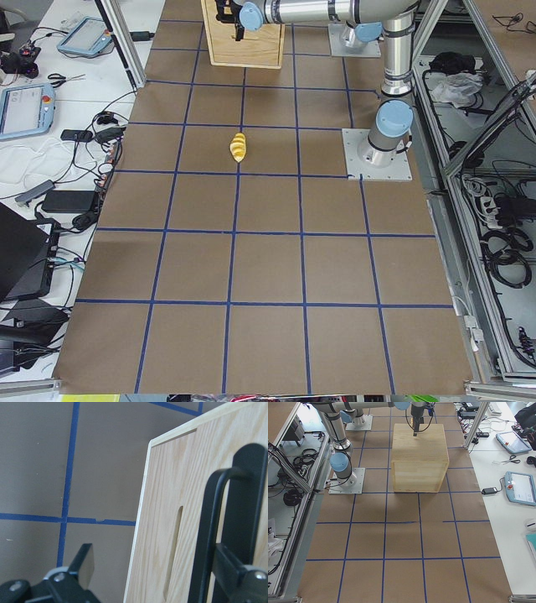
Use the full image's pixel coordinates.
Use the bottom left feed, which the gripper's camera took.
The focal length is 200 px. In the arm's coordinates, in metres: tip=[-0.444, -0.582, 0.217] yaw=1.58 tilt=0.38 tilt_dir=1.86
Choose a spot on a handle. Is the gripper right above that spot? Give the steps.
Handle: at (209, 527)
Where the gripper would land: (104, 512)
Gap right in the image ≈ 0.030 m
Gap up in the image ≈ 0.022 m (measured in the arm's xy plane; from this camera angle, the point appears below the landing spot)
Image right, in the arm's axes = (cos(yaw), sin(yaw)) = (cos(1.58), sin(1.58)) = (-0.009, 1.000)
Image up, in the arm's axes = (-sin(yaw), cos(yaw)) = (-1.000, -0.009)
Move = gap right × image right + gap up × image up = 0.030 × (-0.009, 1.000) + 0.022 × (-1.000, -0.009) = (-0.022, 0.030) m
Target = tip + move = (-0.444, -0.582) + (-0.022, 0.030) = (-0.466, -0.552) m
Length of the move = √((-0.022)² + 0.030²) = 0.037 m
Lined up (within 0.02 m)? 0.037 ≥ 0.02, so no
